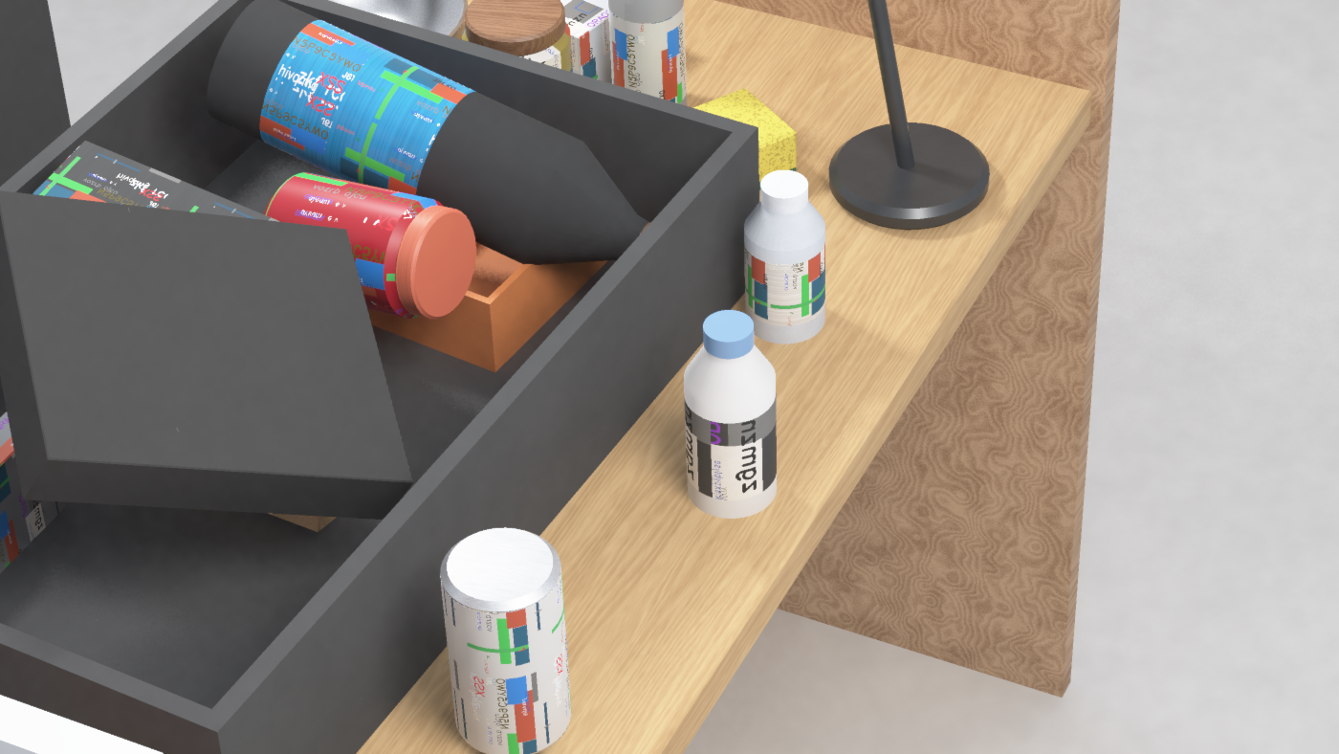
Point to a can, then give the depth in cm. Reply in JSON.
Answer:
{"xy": [506, 641], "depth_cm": 170.8}

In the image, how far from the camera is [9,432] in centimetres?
188.5

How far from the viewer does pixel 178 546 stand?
6.266ft

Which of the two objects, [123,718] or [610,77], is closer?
[123,718]

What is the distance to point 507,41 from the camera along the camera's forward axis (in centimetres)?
211.1

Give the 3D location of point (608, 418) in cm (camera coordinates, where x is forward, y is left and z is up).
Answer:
(195.2, 3.8, -2.6)

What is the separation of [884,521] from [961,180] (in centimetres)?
53.1

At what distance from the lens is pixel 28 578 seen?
189.3cm

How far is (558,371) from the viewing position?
186.6 cm

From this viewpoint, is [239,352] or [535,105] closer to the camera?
[239,352]

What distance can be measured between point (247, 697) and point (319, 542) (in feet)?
0.887

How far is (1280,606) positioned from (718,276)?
88.1cm

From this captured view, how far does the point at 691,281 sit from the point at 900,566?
2.276 feet

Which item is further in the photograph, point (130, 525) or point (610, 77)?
point (610, 77)

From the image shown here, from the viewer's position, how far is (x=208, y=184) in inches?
86.31

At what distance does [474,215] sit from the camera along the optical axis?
6.562 ft

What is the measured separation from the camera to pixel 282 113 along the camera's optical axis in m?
2.021

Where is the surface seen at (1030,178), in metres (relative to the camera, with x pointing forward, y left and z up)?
(2.175, -0.249, 0.137)
